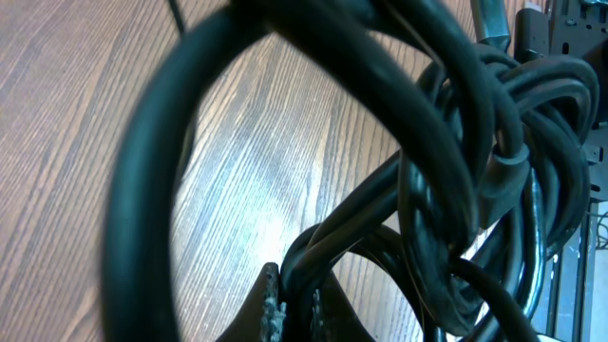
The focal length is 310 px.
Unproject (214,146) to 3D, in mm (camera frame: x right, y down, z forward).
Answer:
(-97, -26, 331)

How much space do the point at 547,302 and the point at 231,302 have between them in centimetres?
27.6

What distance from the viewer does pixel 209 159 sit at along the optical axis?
328 mm

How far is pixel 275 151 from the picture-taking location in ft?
1.075

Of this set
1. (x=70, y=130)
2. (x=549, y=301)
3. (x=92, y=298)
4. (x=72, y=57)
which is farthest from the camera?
(x=72, y=57)

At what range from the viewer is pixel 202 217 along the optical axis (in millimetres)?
310

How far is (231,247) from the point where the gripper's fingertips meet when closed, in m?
0.220

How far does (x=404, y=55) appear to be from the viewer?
354 millimetres

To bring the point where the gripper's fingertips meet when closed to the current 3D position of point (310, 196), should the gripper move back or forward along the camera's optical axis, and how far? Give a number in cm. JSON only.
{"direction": "forward", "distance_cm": 21.7}

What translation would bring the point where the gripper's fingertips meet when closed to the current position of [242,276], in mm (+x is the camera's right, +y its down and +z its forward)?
(-58, 66, 197)

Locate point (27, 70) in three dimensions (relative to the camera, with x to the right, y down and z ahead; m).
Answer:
(-0.335, -0.121, 0.368)

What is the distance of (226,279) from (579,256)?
319 millimetres

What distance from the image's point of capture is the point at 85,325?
28.3 cm

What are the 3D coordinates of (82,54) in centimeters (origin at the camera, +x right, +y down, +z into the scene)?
(-27.2, -14.2, 37.3)

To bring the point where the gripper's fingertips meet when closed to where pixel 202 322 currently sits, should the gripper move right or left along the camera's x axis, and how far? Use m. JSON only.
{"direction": "left", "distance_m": 0.093}

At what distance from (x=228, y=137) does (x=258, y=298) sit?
281 millimetres

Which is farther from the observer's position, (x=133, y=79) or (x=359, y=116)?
(x=133, y=79)

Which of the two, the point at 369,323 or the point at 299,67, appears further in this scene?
the point at 299,67

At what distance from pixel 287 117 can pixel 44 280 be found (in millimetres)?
289

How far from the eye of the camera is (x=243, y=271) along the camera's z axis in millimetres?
293

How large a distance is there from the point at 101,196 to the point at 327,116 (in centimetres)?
25.2

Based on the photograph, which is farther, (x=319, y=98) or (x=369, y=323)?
(x=319, y=98)

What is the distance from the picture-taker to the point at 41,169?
0.330 metres

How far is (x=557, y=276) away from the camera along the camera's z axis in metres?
0.266

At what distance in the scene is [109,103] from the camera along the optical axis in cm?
35.1

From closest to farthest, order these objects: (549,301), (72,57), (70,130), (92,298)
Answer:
(549,301) < (92,298) < (70,130) < (72,57)

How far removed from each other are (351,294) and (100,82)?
36.7cm
